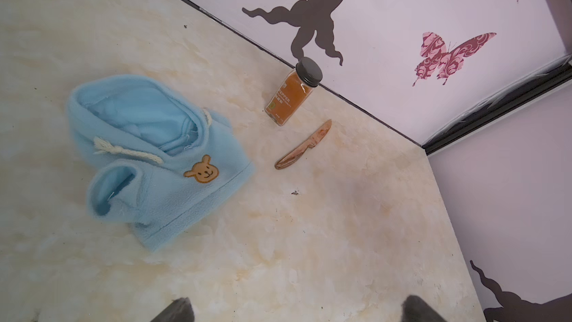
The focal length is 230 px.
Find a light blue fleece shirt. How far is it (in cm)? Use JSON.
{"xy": [179, 166], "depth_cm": 26.5}
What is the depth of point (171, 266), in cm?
23.3
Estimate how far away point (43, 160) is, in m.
0.208
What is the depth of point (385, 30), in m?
0.519
